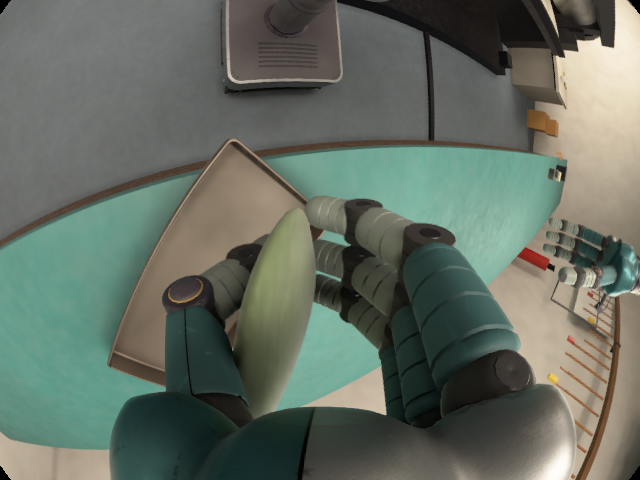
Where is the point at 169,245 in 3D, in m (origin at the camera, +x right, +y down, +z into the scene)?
(-0.244, 0.009, 0.329)

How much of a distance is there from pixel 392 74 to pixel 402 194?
4.427ft

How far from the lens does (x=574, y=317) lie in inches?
58.13

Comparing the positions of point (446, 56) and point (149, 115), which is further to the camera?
point (446, 56)

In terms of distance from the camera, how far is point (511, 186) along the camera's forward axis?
0.90 metres

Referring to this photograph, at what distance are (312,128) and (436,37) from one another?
151.1 cm

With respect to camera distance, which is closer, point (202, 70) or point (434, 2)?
point (202, 70)

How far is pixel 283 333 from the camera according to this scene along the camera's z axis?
4.34 inches

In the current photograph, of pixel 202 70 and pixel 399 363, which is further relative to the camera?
pixel 202 70

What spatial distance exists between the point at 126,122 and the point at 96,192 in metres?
0.39

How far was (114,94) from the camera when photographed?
2.200ft

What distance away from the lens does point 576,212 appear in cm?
265.3

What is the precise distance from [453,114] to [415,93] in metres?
0.58

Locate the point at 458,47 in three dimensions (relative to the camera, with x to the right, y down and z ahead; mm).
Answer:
(1296, -1801, 1408)

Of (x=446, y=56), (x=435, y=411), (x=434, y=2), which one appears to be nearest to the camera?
(x=435, y=411)

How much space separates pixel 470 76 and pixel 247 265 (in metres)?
2.79

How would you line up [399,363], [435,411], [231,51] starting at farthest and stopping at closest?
[231,51] → [399,363] → [435,411]

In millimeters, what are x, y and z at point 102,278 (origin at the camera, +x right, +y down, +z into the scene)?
(-381, 67, 285)

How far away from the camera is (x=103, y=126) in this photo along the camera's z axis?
70.5 centimetres

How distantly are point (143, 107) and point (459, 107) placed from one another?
2.48m

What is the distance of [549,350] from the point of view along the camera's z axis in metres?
1.29

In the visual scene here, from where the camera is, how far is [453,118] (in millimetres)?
1752

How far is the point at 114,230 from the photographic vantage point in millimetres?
276
